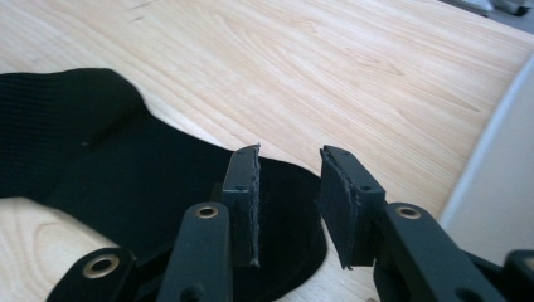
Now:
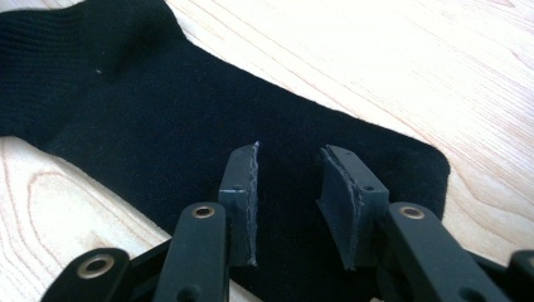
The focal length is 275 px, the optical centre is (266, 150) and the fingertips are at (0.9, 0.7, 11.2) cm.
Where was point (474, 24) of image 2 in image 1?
[372, 89]
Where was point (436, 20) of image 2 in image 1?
[345, 88]
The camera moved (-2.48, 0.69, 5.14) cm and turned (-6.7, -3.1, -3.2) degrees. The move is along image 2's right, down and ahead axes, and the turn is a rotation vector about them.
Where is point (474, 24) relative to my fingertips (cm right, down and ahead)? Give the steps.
Same point in image 1: (372, 89)
Lens distortion: small
Without the rotation = (372, 89) rotated by (6.7, 3.1, 3.2) degrees = (398, 59)
Disparity in x = 398 - 474 = -76 px
Pixels from centre = 398 - 266 = 132 px
Depth = (focal length · move right - pixels from centre · move ahead) / disparity = (275 · (-2.48) - 132 · 5.14) / (-76) = (-682 - 678.48) / (-76) = -1360.48 / (-76) = 17.9 cm
Right of the camera ≈ 13.7 cm
Down from the camera ≈ -8.3 cm
From the fingertips = (right, down, depth) - fingertips = (13.7, -8.3, 17.9) - (0.9, 0.7, 11.2) = (12.8, -9.0, 6.7) cm
Between the fingers? no
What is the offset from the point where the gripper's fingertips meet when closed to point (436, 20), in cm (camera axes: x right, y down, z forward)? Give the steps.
Same point in image 1: (345, 88)
Lens distortion: small
Without the rotation = (345, 88) rotated by (6.7, 3.1, 3.2) degrees = (369, 57)
Disparity in x = 369 - 436 = -67 px
Pixels from centre = 369 - 266 = 103 px
Depth = (focal length · move right - pixels from centre · move ahead) / disparity = (275 · (-2.48) - 103 · 5.14) / (-67) = (-682 - 529.42) / (-67) = -1211.42 / (-67) = 18.1 cm
Right of the camera ≈ 11.3 cm
Down from the camera ≈ -8.7 cm
From the fingertips = (right, down, depth) - fingertips = (11.3, -8.7, 18.1) - (0.9, 0.7, 11.2) = (10.4, -9.4, 6.9) cm
Between the fingers? no
